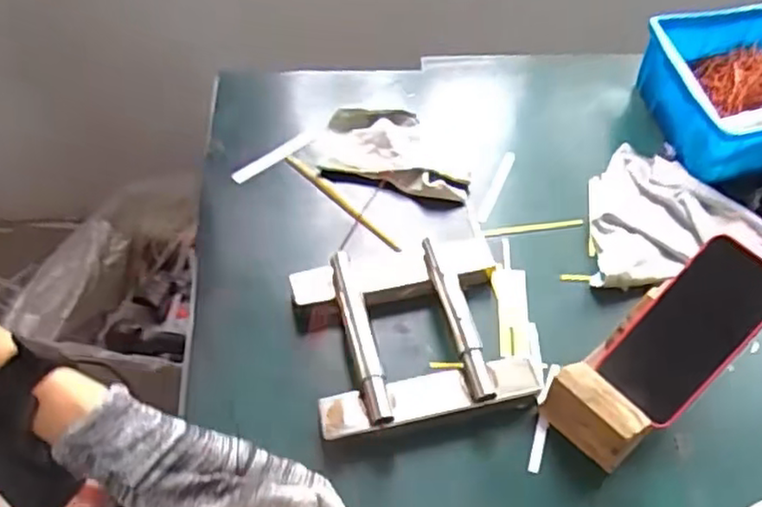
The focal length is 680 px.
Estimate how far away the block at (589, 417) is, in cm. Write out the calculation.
Endpoints: (551, 380), (632, 451)
Physical size ≈ 9.2 cm
Apparent size = √((632 - 551)² + (451 - 380)²) = 108 px
Depth = focal length × physical size / apparent size = 680 × 9.2 / 108 = 57.9 cm
